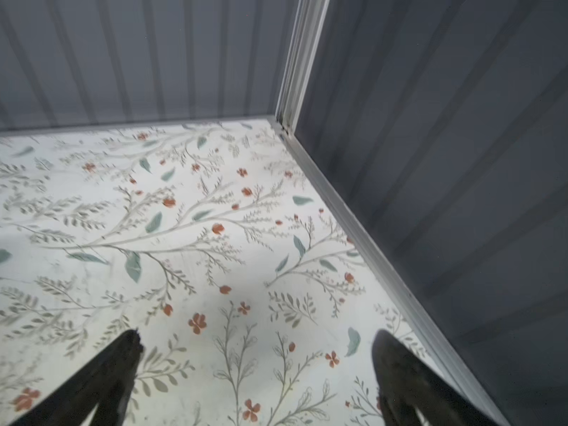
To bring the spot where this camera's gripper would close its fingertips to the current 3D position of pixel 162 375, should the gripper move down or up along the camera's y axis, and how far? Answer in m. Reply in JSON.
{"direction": "down", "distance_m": 0.077}

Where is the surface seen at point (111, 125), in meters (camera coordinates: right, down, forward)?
(-0.307, -0.145, 0.389)

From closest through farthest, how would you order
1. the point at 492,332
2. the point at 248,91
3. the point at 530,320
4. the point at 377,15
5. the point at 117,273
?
the point at 117,273 < the point at 530,320 < the point at 492,332 < the point at 377,15 < the point at 248,91

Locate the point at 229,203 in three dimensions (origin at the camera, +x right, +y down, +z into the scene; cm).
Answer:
(-7.6, -1.2, 31.9)

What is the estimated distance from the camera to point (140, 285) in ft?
0.74

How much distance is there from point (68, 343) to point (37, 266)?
8.7 centimetres

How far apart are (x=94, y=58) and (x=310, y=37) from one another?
1.152 ft

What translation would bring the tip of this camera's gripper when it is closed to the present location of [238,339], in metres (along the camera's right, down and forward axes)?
(-0.032, 0.061, 0.125)

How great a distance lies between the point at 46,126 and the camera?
13.66 inches

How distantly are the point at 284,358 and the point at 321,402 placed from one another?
42mm

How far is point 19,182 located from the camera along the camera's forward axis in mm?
259

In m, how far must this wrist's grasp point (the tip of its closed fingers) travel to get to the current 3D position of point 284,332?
0.15

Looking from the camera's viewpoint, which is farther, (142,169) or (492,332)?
(142,169)

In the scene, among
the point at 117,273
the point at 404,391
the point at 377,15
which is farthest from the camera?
the point at 377,15

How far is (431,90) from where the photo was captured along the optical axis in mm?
279

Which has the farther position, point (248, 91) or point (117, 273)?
point (248, 91)

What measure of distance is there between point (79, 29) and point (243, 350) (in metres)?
0.44

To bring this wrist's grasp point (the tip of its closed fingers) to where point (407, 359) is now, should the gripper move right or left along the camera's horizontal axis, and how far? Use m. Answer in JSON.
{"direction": "right", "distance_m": 0.050}

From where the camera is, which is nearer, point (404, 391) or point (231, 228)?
point (404, 391)

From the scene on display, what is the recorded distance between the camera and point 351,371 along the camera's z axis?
229 millimetres

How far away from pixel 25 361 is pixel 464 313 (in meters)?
0.43

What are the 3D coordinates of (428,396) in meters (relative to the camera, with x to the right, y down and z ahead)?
(0.039, 0.047, 0.071)

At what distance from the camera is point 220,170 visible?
1.161 feet

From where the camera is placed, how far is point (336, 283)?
0.28 m

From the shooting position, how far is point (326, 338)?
0.793ft

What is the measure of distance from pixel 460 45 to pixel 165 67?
0.40m

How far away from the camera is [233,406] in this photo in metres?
0.19
